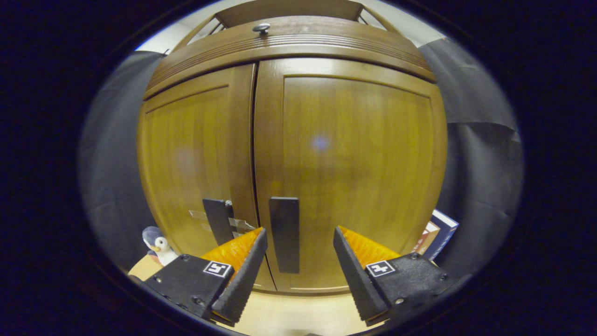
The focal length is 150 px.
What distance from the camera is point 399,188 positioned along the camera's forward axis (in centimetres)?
16.6

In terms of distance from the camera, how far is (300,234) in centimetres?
19.0

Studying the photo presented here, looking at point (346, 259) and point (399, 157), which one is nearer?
point (346, 259)

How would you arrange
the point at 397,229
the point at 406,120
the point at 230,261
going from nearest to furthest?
1. the point at 230,261
2. the point at 406,120
3. the point at 397,229

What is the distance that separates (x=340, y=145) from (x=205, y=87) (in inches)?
7.94

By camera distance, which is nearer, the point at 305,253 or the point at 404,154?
the point at 404,154

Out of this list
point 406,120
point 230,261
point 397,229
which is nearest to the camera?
point 230,261

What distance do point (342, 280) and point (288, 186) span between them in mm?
264

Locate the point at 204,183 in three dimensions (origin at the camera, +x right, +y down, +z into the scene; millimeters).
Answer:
(-135, 19, 179)

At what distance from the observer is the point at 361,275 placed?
62 mm

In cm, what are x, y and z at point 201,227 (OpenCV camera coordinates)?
(-17.3, 11.3, 20.2)

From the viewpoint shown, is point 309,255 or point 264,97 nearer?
point 264,97

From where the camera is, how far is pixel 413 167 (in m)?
0.158

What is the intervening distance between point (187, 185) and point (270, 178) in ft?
0.465

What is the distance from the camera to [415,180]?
0.531 ft

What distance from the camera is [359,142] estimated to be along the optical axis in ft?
0.511

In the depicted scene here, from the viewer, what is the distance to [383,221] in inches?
7.08

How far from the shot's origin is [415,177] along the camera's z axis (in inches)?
6.33

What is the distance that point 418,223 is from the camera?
181 mm

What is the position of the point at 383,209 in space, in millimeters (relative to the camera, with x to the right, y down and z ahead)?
(114, 58, 175)

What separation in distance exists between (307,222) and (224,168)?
0.437ft

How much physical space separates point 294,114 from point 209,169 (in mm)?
135
